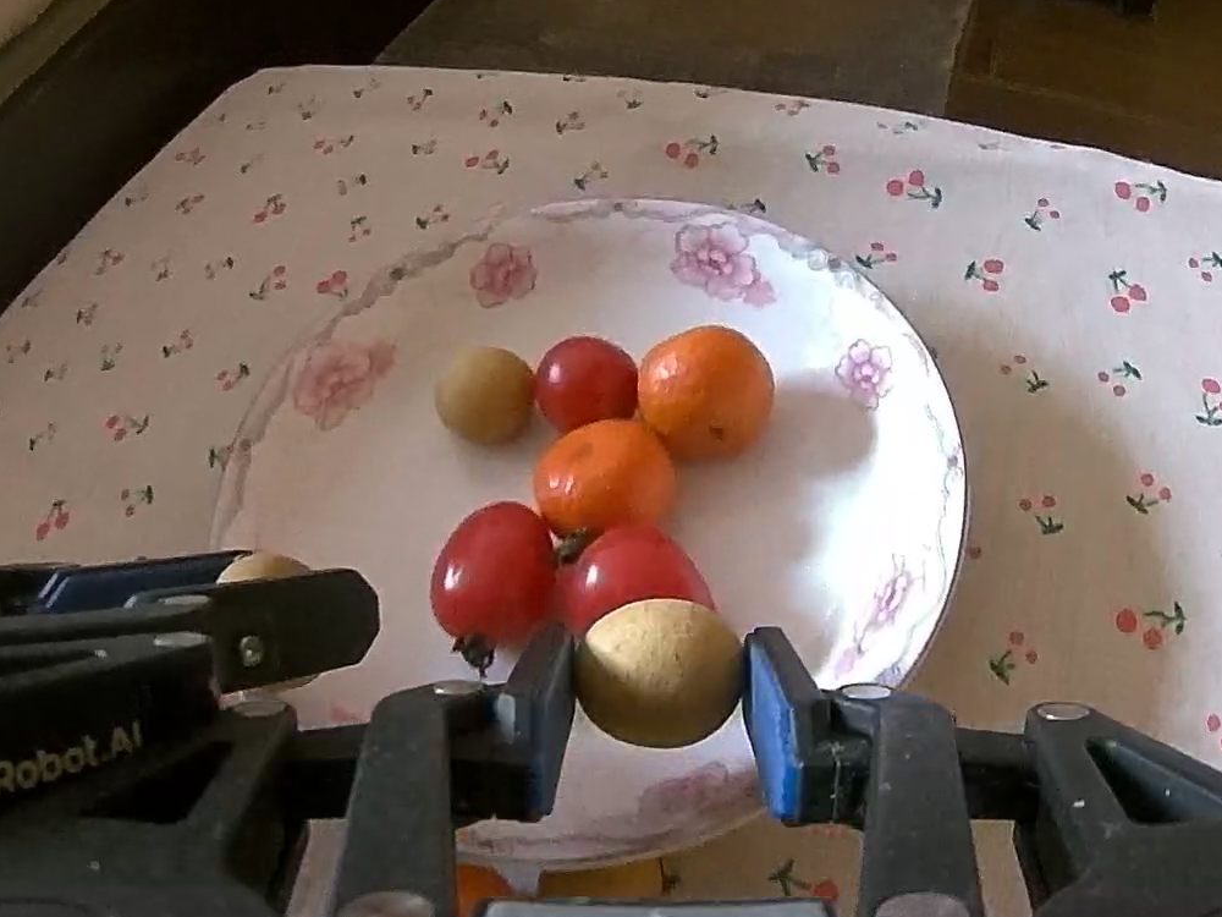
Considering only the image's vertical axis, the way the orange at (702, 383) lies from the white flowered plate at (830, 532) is up.
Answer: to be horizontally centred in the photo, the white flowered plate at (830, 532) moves left.
